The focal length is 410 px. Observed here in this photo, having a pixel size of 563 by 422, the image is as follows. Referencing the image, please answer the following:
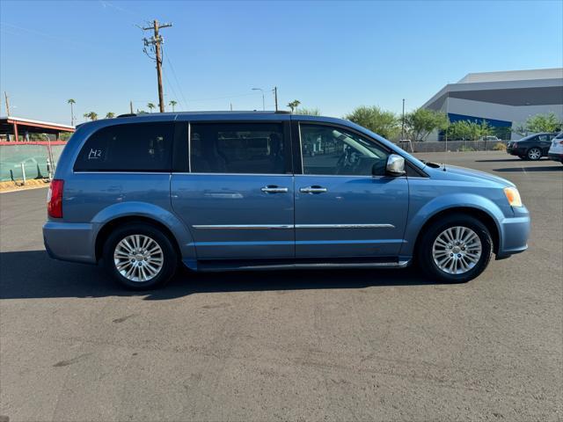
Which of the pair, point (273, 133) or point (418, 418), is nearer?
point (418, 418)

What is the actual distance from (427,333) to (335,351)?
0.87 meters

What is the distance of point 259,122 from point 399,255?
7.26ft

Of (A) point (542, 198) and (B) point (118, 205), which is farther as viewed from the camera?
(A) point (542, 198)

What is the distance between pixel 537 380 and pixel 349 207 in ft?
7.56

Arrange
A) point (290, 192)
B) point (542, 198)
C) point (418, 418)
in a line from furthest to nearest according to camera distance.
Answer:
point (542, 198), point (290, 192), point (418, 418)

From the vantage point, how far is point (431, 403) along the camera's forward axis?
2.63 m

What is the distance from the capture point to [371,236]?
461cm

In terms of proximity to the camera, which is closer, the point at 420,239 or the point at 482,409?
the point at 482,409

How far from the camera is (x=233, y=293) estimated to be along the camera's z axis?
15.2ft

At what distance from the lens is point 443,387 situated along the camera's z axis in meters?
2.80

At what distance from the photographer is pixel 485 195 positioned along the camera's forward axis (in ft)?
15.1

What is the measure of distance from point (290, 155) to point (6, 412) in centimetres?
333

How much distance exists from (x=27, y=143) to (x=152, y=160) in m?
19.7

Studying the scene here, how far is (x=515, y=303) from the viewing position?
415cm

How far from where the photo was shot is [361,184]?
452 cm

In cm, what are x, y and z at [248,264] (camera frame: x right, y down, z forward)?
(-37, 60, 461)

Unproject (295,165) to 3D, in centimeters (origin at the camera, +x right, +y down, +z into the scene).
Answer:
(15, -51, 457)

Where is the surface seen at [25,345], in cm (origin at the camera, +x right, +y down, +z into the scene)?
(-223, 117, 356)

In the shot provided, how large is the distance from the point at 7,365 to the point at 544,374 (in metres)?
4.06

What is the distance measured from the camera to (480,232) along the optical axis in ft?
15.1

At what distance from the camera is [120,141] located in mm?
4688

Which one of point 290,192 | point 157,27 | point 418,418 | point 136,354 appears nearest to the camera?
point 418,418
